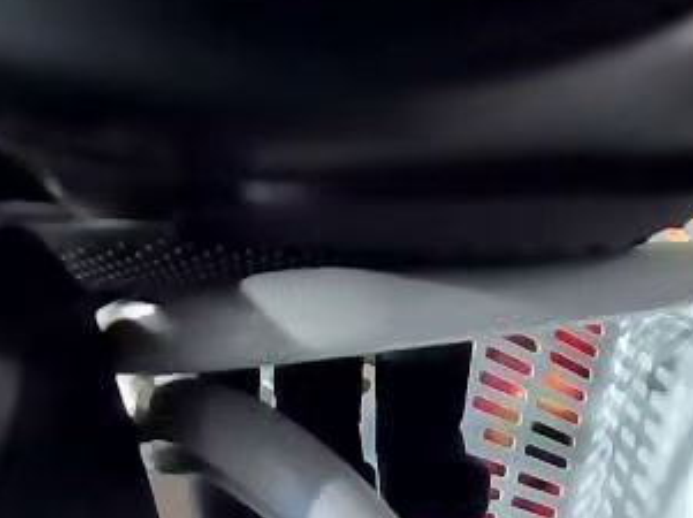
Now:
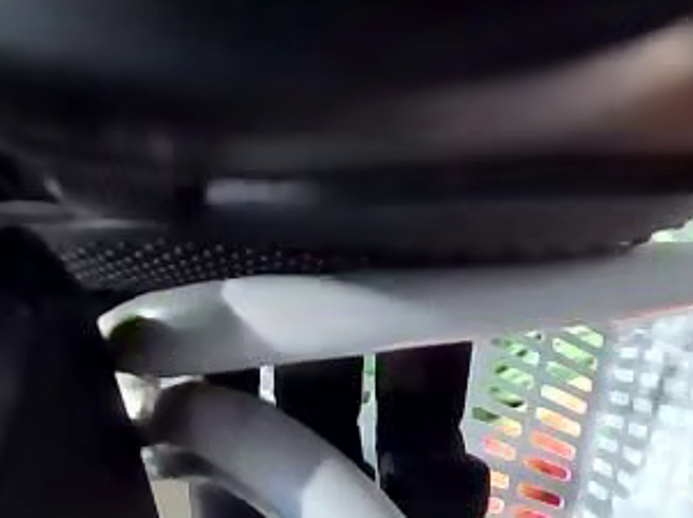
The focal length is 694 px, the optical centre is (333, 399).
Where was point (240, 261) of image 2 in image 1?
on the gripper
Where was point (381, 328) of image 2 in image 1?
moved
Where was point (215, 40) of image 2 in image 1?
on the gripper
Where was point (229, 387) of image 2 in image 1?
on the gripper
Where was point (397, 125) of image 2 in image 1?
on the gripper
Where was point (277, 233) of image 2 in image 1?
on the gripper
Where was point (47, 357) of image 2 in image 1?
on the gripper
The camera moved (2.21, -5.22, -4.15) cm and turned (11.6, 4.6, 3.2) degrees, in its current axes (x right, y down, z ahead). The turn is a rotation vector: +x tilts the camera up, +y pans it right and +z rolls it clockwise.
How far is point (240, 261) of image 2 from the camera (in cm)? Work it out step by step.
In image 1: it moves with the camera, so can't triangulate
Estimated depth: about 6.3 cm
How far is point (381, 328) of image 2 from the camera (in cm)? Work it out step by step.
In image 1: it moved, so can't triangulate
Estimated depth: about 7.0 cm
